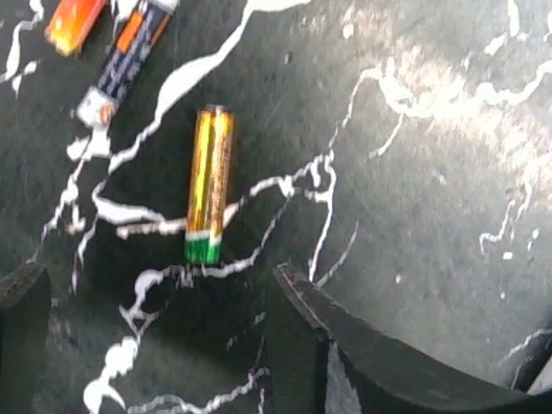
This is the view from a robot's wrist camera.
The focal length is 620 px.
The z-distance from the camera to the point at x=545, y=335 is 0.184 m.
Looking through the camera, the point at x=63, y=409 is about 0.192 m away.
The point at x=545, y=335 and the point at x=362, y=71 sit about 0.090 m from each other.
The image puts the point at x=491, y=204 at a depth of 0.177 m.
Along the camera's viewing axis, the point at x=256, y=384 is 0.189 m out.
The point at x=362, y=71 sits 0.171 m from the camera.
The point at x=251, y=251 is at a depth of 0.181 m.
